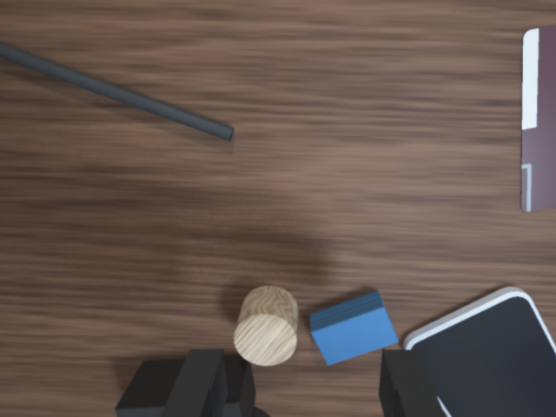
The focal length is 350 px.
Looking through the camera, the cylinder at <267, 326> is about 177 mm away.
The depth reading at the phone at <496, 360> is 197 mm.
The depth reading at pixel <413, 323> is 202 mm.
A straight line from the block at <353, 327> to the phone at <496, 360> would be 90 mm long.
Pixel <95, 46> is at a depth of 166 mm.
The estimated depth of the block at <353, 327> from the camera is 186 mm.
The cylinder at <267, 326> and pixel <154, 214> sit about 84 mm from each other.
